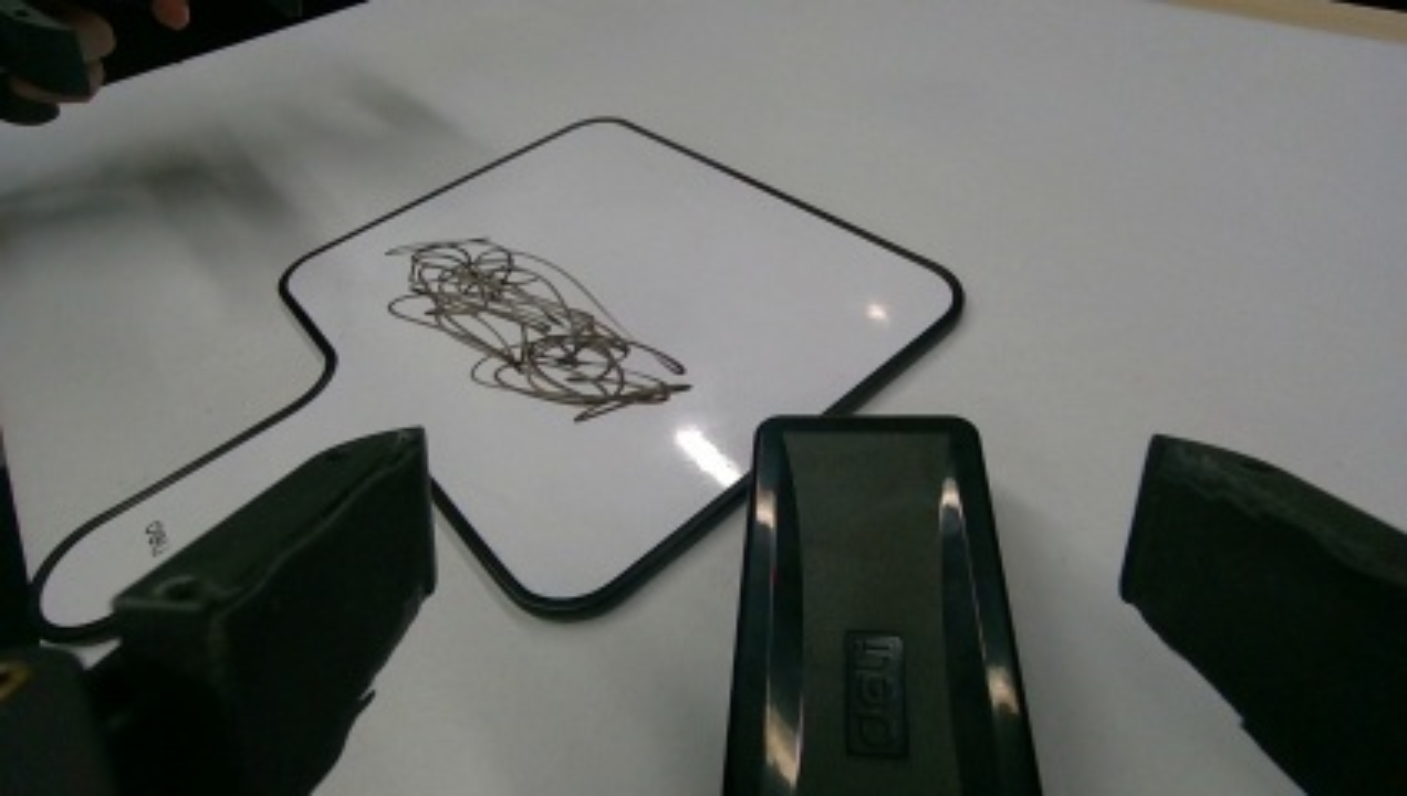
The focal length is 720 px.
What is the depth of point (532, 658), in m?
0.158
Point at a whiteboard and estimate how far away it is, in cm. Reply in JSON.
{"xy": [665, 263], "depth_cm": 24.5}
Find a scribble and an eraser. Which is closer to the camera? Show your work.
Scribble: pixel (522, 326), depth ≈ 23.3 cm
Eraser: pixel (874, 611), depth ≈ 12.7 cm
Compare the depths: 12.7 < 23.3
Closer: eraser
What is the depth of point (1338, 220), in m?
0.218
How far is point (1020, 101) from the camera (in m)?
0.291
